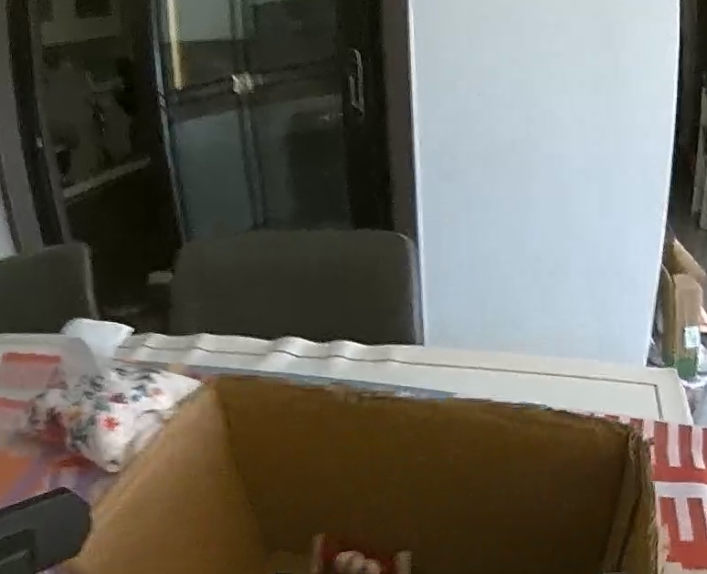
the point at (286, 420) vs the point at (547, 322), which is further away
Options: the point at (547, 322) | the point at (286, 420)
-> the point at (547, 322)
Does the point at (146, 357) or the point at (641, 180) sit farther from the camera?
Options: the point at (146, 357) | the point at (641, 180)
-> the point at (641, 180)
Is the point at (43, 375) more than 500 mm from where the picture was taken?
Options: Yes | No
-> Yes
Checking: how far is the point at (333, 458) from my camera right now?
Options: 300 mm | 152 mm
-> 300 mm
Compute the depth of the point at (615, 270) in camera coordinates.
Options: 2055 mm | 1277 mm
-> 1277 mm
